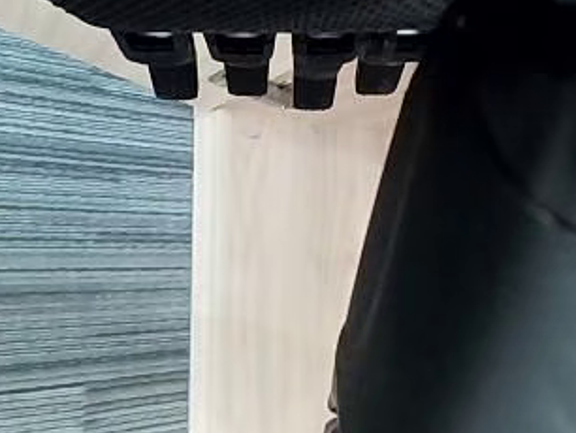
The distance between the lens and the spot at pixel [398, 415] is 6.1 cm.
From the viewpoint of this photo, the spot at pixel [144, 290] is 61.8 cm away.
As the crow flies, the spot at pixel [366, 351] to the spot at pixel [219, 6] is 4.5 cm.
